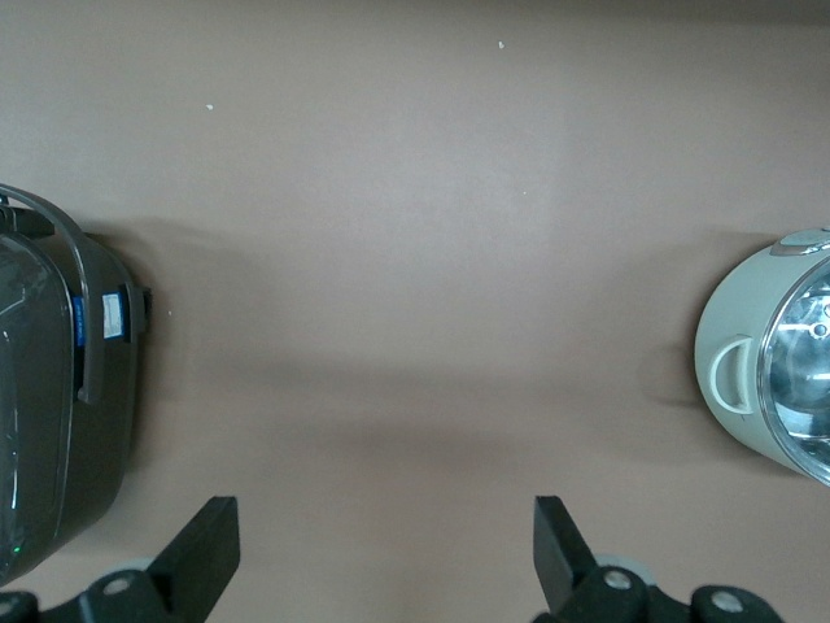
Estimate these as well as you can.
(1) In the gripper's own coordinates, how far up or down is the lid @ (35, 321) from its approach axis (centimetres)? Tell me briefly.
Solution: Around 3.4 cm up, I think.
(2) Along the gripper's forward direction, how far do the fingertips have left to the lid @ (35, 321) (centimetres)? Tell me briefly.
Solution: About 28.6 cm.
(3) For alignment with the lid @ (35, 321), what lateral step should the arm take (centimetres)? Tell me briefly.
Solution: For the lid @ (35, 321): 33.4 cm left.
